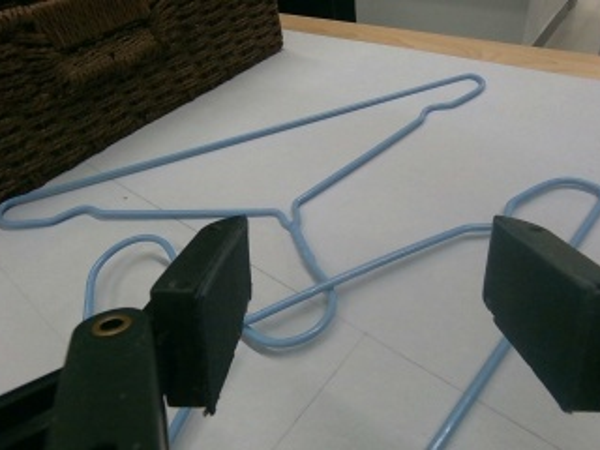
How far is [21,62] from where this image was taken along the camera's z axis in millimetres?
292

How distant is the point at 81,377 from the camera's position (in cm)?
5.8

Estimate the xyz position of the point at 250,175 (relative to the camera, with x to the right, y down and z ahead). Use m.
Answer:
(-0.035, -0.036, 0.299)

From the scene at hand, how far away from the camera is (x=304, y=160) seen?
0.987 ft

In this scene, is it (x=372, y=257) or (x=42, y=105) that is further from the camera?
(x=42, y=105)

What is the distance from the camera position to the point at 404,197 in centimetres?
25.4

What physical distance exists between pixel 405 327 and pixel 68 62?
0.302 metres

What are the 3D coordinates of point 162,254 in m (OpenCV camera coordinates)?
(-0.083, 0.018, 0.255)

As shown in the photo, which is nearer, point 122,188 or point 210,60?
point 122,188

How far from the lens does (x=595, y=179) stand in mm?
236

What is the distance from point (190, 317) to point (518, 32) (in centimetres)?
177.7

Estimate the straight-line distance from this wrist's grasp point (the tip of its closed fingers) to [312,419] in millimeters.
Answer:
93

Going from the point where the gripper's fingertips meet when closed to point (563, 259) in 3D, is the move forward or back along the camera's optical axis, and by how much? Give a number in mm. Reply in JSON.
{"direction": "back", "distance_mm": 37}

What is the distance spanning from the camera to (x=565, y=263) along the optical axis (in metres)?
0.073

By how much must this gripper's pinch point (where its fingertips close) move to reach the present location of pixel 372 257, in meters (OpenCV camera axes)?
(0.023, 0.012, 0.112)

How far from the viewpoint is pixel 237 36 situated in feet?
1.350

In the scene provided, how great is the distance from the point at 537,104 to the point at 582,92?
0.130 feet

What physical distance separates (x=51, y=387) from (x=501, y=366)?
0.164 meters

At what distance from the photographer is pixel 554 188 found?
0.777 feet

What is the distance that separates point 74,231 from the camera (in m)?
0.285

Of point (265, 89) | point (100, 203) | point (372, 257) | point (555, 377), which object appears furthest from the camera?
point (265, 89)

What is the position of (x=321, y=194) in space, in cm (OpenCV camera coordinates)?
(1.5, -2.0, 27.0)

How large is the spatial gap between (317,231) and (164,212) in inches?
4.27

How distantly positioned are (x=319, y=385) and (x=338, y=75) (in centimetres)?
30.6

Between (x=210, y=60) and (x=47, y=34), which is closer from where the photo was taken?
(x=47, y=34)

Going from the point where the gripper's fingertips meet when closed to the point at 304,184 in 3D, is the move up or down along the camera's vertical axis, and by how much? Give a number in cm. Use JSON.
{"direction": "up", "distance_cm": 3.4}

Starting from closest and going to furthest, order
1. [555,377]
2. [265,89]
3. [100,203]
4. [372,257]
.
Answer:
[555,377]
[372,257]
[100,203]
[265,89]
